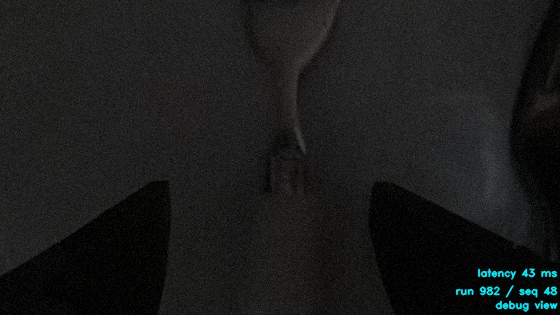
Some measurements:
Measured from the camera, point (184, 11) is 122 millimeters away.
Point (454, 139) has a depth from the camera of 110 millimeters.
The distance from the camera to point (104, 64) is 124 millimeters.
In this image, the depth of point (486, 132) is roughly 110 millimeters.
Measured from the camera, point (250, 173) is 116 millimeters away.
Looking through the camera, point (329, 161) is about 113 millimeters away.
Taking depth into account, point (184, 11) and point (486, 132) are 75 millimeters apart.
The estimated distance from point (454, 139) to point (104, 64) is 85 millimeters.
